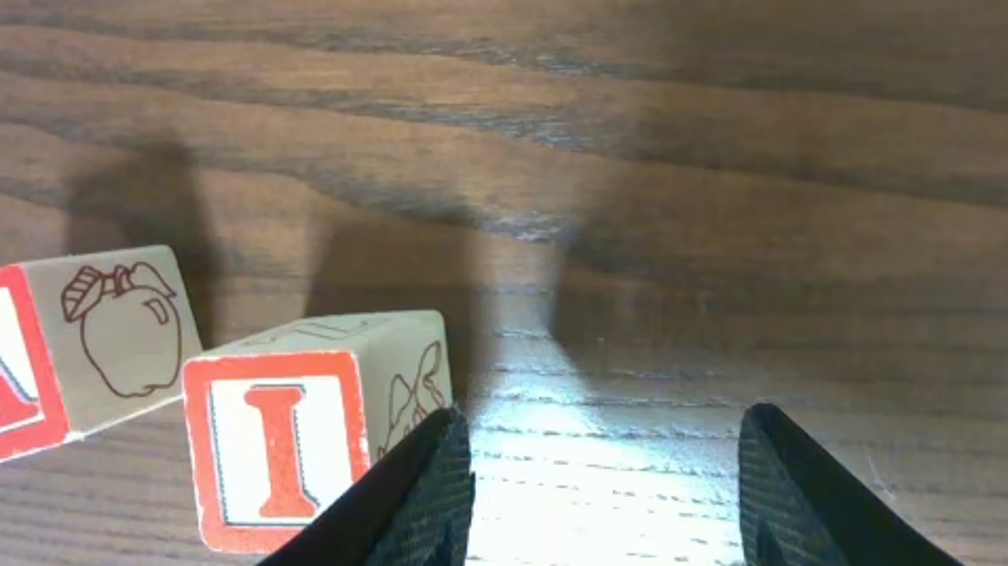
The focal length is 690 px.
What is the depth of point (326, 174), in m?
0.129
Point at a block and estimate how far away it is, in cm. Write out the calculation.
Pixel: (62, 334)
Opposite edges: (24, 264), (74, 438)
Span in pixels = √((74 - 24)² + (438 - 264)²) = 181 px
True span ≈ 2.9 cm
Depth = focal length × true span / span in pixels = 690 × 2.9 / 181 = 11.1 cm
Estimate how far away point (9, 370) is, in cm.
10.8
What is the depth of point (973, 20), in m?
0.107
